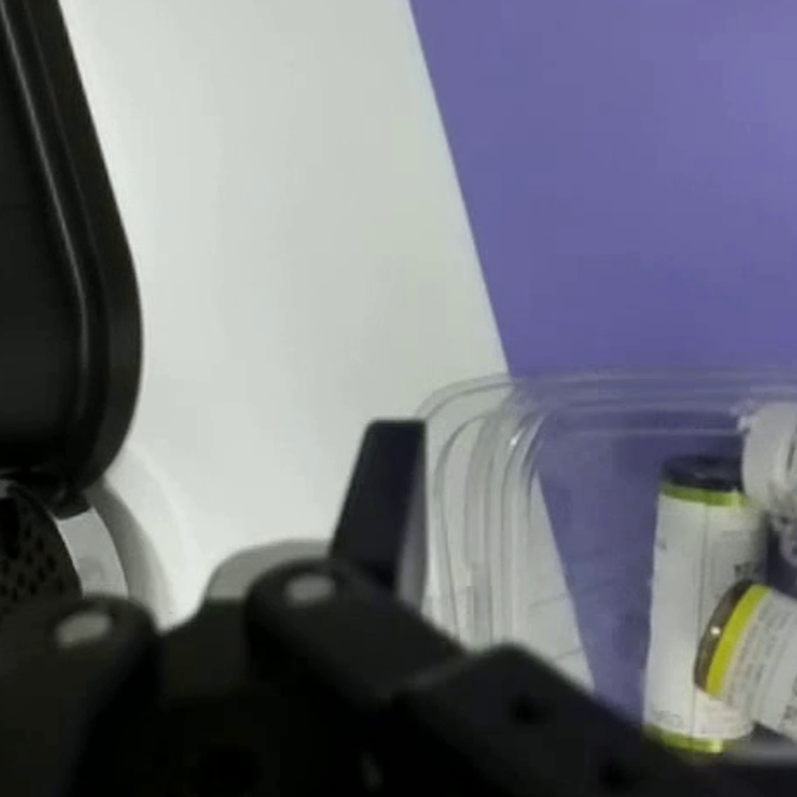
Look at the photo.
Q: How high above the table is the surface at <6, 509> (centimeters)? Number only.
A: 3
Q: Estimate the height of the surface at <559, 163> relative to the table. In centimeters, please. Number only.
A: 0
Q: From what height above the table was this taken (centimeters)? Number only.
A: 26
